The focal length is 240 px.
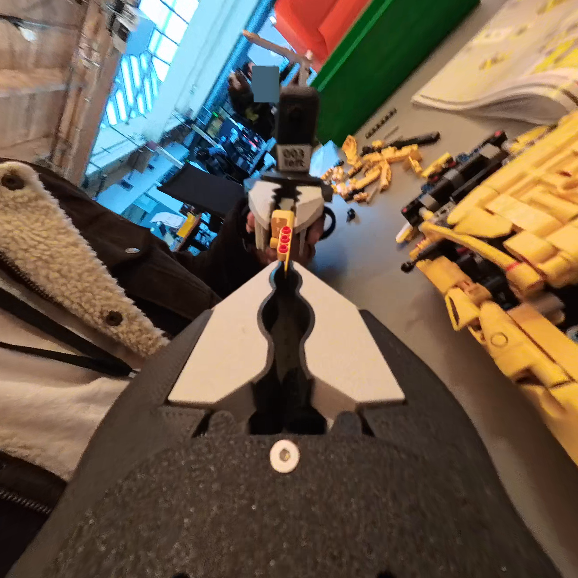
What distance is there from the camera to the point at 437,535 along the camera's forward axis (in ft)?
0.13

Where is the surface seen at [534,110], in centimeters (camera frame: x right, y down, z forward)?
(18.3, -13.3, 18.1)

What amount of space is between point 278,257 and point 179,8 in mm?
7039

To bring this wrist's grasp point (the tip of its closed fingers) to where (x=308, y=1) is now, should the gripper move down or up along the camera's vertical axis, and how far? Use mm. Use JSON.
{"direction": "up", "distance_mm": 835}

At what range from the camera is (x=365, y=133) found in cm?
43.8

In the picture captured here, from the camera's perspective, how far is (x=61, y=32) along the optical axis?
337.9cm

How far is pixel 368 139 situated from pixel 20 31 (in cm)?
479.2

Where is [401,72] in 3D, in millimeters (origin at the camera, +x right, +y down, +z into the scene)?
(190, -365, 410)

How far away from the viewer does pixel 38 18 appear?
3.02m

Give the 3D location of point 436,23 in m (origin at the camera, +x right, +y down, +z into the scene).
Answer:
(0.224, -0.402, 0.367)

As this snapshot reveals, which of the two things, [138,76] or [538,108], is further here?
[138,76]

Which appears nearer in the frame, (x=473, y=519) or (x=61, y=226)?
(x=473, y=519)

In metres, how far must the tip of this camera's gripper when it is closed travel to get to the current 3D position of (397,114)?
0.38

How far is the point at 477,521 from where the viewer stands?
0.135 ft

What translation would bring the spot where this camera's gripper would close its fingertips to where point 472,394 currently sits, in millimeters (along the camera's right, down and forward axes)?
(105, 75, -15)

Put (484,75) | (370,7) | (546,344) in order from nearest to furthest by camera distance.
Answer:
(546,344), (484,75), (370,7)

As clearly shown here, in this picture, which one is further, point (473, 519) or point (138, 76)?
point (138, 76)

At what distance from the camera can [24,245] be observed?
20.3 cm

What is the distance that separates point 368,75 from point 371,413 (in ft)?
1.75

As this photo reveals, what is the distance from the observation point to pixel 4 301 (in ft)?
0.65

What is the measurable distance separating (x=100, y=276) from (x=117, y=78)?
5933mm

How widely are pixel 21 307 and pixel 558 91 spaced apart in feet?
1.40

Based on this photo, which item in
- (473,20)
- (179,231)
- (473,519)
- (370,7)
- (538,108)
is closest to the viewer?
(473,519)

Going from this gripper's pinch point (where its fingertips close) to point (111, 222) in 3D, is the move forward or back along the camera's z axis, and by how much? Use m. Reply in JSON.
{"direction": "forward", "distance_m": 0.166}

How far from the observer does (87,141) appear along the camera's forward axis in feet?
14.57

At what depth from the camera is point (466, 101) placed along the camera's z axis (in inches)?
10.36

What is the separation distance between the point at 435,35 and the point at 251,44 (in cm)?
586.5
